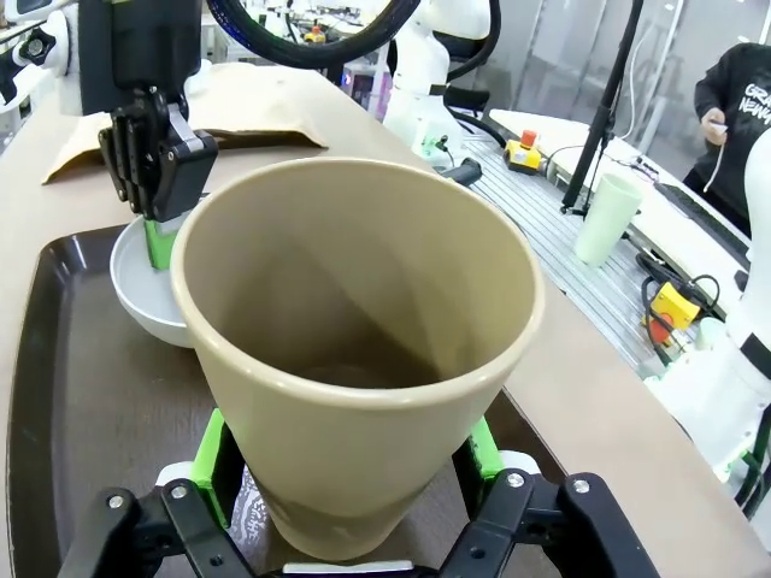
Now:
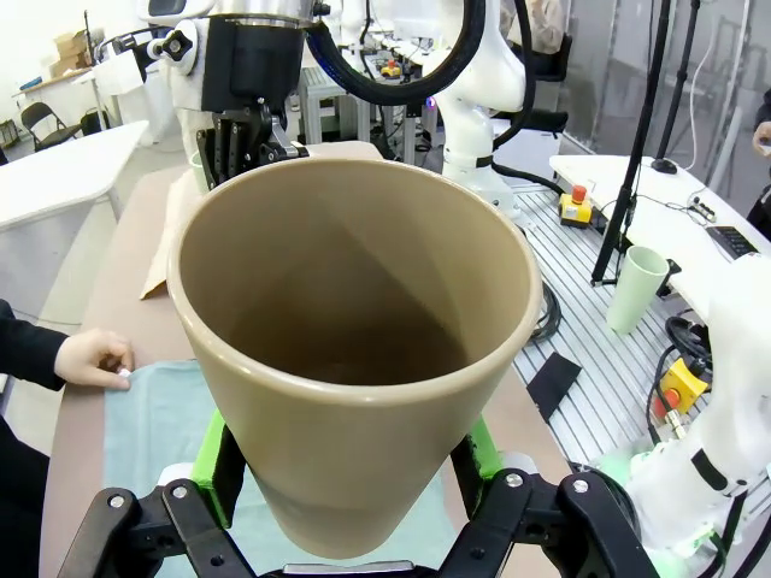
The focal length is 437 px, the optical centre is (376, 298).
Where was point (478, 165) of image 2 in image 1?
[431, 93]
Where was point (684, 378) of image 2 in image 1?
[676, 301]
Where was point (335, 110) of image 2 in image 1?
hidden
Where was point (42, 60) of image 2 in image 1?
out of view
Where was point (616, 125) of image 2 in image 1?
hidden
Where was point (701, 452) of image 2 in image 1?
[753, 338]
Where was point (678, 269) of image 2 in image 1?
[637, 211]
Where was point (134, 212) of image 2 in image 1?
[42, 116]
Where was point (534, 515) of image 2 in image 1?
on the gripper
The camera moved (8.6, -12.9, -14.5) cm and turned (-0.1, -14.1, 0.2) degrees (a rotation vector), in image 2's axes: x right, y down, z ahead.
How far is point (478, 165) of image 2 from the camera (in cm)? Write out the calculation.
In image 1: (431, 93)
Lens distortion: too large to triangulate
Depth ≈ 93.3 cm
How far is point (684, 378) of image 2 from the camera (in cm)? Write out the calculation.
In image 1: (676, 301)
Lens distortion: too large to triangulate
Depth ≈ 58.1 cm
